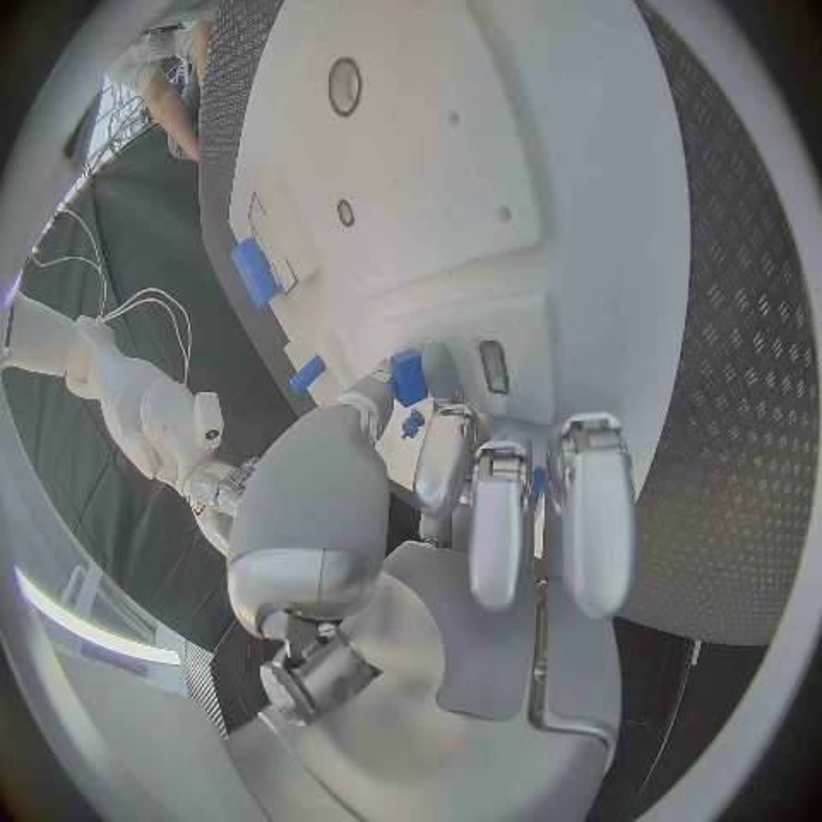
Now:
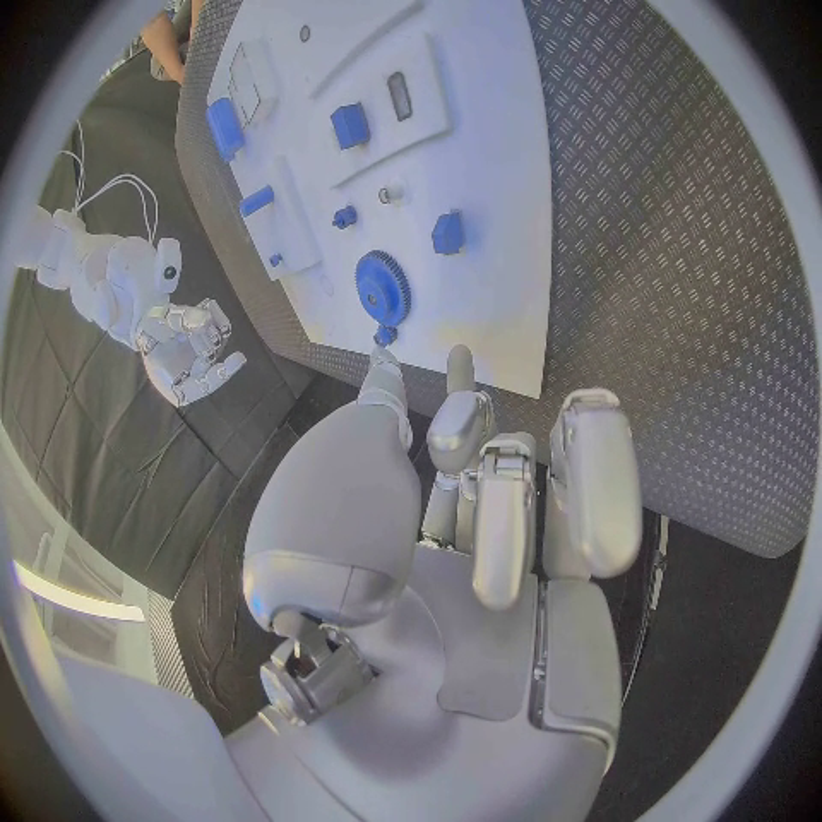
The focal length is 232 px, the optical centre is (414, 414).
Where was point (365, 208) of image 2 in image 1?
[436, 420]
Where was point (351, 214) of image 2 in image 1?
[420, 422]
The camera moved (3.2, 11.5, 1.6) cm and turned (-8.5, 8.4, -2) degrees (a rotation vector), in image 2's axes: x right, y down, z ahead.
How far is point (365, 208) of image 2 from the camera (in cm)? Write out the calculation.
In image 1: (436, 420)
Lens distortion: too large to triangulate
Depth by eye ~ 16.3 cm
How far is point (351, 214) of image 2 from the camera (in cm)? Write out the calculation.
In image 1: (420, 422)
Lens distortion: too large to triangulate
Depth by eye ~ 16.8 cm
